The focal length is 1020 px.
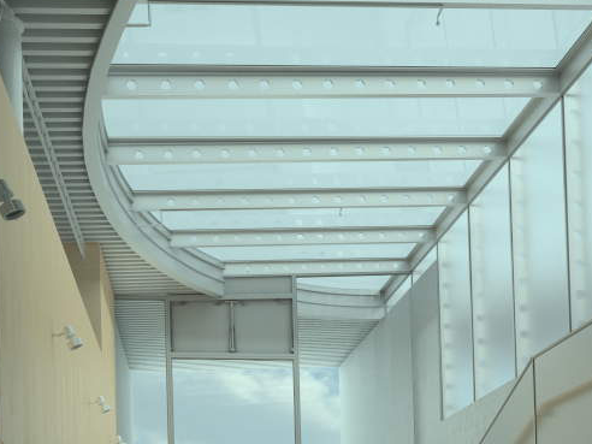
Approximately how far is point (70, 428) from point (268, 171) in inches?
198

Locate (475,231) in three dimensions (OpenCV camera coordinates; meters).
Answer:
(2.32, 0.10, 13.67)

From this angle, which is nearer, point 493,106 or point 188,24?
point 188,24

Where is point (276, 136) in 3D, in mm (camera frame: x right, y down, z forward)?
(-197, -870, 12100)

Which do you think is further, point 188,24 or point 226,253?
point 226,253

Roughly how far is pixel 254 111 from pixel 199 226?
3989 millimetres

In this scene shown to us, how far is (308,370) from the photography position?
654 inches

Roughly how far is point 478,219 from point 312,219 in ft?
8.45

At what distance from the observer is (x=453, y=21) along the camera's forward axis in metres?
9.80

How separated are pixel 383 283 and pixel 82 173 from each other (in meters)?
6.91

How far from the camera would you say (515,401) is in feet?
22.4

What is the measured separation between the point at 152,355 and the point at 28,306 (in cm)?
970

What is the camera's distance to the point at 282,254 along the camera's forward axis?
1674cm

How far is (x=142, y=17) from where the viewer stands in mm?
9451

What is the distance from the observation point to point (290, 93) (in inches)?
413

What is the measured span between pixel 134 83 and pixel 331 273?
23.3 feet

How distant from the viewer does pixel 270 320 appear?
1685 cm

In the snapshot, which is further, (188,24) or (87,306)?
(87,306)

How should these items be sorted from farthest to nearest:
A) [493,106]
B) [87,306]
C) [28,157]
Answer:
1. [87,306]
2. [493,106]
3. [28,157]

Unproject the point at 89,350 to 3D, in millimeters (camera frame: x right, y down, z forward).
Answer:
(-2225, 1371, 11407)

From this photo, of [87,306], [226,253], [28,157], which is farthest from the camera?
[226,253]

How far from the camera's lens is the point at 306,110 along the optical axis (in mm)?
11464

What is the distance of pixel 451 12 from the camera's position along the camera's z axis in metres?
9.66
